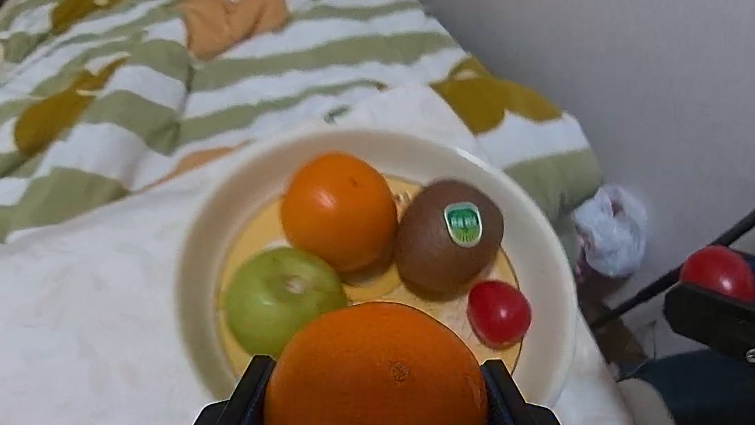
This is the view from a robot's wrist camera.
**Question:** How broad is the tomato @ (x=500, y=315)? Use centimetres.
**Answer:** 2.9

**Question:** I'm wondering how far the large orange @ (x=376, y=397) is from the green apple @ (x=283, y=287). Use centimetres.
**Answer:** 8.8

**Question:** Roughly how far is the plate @ (x=531, y=256) from the tomato @ (x=500, y=315) in the actual scene? Use centimetres.
**Answer:** 4.9

